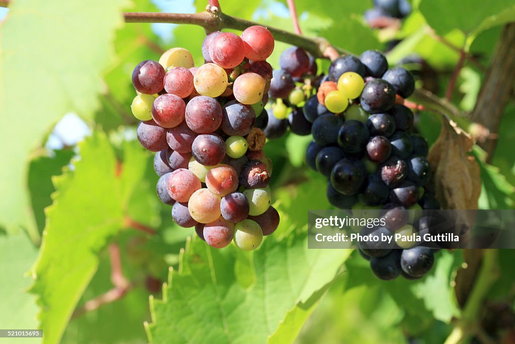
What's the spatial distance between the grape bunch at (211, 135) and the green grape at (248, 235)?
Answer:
~4.9 cm
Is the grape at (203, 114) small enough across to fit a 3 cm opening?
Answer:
yes
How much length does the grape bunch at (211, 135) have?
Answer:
~9.7 cm
